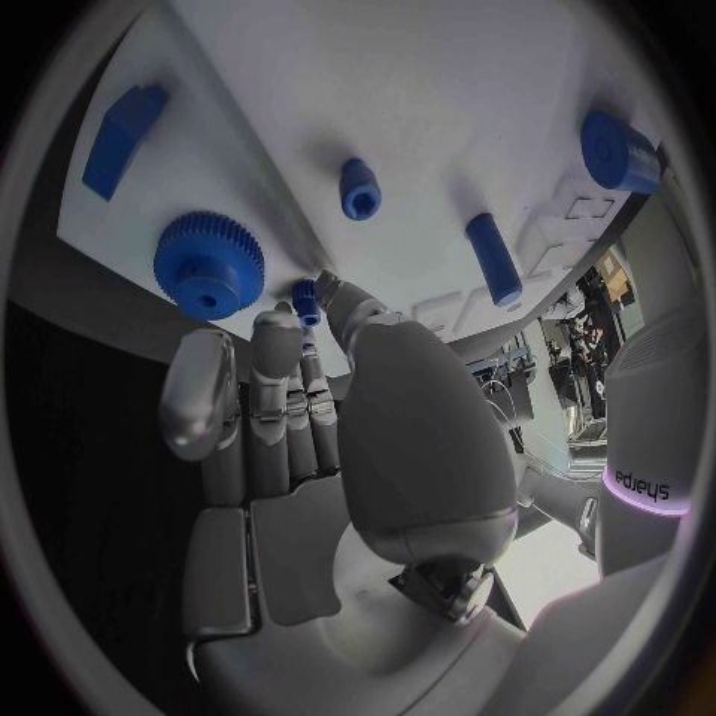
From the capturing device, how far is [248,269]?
0.09 metres

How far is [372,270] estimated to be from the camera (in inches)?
4.76

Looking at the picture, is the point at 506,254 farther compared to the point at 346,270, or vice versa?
the point at 346,270

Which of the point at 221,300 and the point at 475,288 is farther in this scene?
the point at 475,288

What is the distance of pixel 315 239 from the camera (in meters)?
0.10

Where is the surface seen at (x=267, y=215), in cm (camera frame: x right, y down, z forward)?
(-3.9, -5.2, 7.9)

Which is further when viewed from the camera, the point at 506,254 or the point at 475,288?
the point at 475,288

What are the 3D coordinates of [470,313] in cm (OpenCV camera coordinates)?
(14.0, -4.1, 21.3)

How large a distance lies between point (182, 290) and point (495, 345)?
643 millimetres

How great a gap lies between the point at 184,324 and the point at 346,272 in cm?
14.2

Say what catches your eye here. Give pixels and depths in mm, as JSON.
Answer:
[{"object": "blue gear", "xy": [209, 261], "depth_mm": 75}, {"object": "small blue peg", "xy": [305, 299], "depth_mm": 123}]

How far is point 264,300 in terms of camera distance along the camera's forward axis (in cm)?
13.5

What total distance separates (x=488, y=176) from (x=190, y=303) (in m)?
0.15

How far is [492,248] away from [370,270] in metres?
0.07

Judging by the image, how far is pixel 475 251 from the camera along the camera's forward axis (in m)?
0.09

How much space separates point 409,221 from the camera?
0.09m

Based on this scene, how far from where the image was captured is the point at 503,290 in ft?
0.25

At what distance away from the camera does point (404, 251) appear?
0.350ft
